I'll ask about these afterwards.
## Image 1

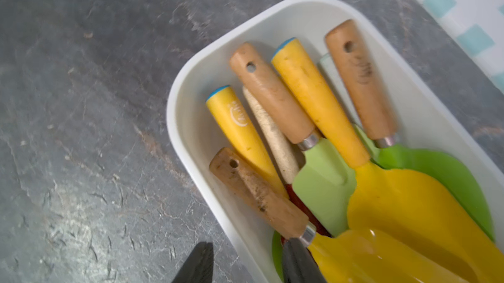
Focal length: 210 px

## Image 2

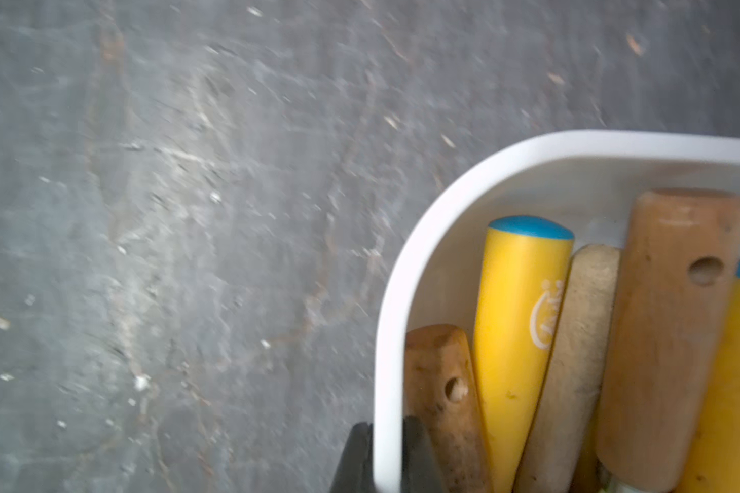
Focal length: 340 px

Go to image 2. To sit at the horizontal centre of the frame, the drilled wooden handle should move left.
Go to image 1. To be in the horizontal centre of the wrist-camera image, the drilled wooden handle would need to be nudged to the left.
